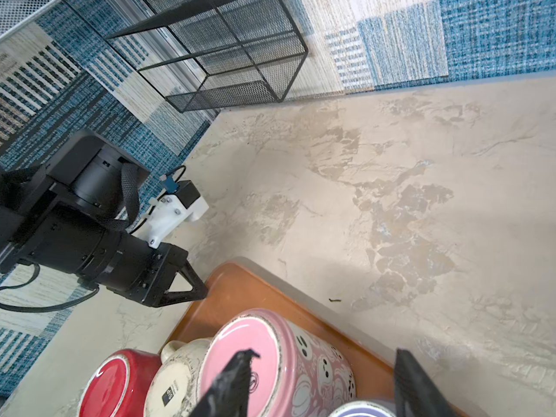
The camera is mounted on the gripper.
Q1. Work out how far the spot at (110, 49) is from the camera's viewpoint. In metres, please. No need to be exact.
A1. The spot at (110, 49) has a depth from the camera of 0.71 metres.

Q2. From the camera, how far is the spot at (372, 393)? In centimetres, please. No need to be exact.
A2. Looking through the camera, the spot at (372, 393) is about 26 centimetres away.

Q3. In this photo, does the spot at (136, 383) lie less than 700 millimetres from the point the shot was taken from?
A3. yes

